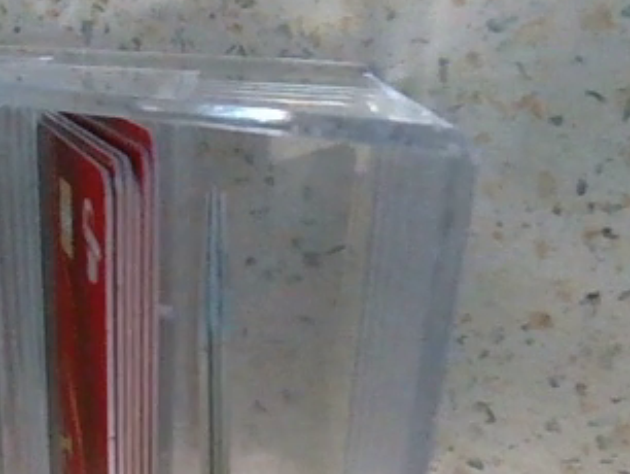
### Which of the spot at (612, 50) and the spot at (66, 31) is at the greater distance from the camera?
The spot at (66, 31).

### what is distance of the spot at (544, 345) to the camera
Around 142 millimetres.

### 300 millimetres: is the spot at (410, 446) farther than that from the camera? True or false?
False.

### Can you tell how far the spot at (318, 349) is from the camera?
Around 149 millimetres.

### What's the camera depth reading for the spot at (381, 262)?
Around 144 millimetres.

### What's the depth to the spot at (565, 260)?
Around 139 millimetres.

